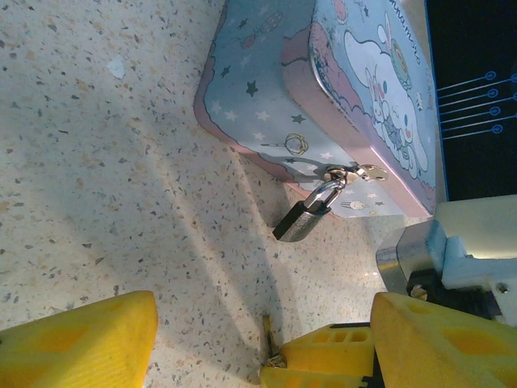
> In which direction and by how much should the end effector translate sideways to align with the pale blue cartoon-printed rectangular tin @ (313,85)? I need it in inches. Format: JSON Use signs: + is right.
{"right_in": 0.7}
> Give me the fingertip distance to the padlock @ (308,212). I need it in inches. Format: JSON
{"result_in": 4.0}
> By how much should the gripper move forward to bring its tips level with the pale blue cartoon-printed rectangular tin @ (313,85)? I need it in inches. Format: JSON
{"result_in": 2.3}
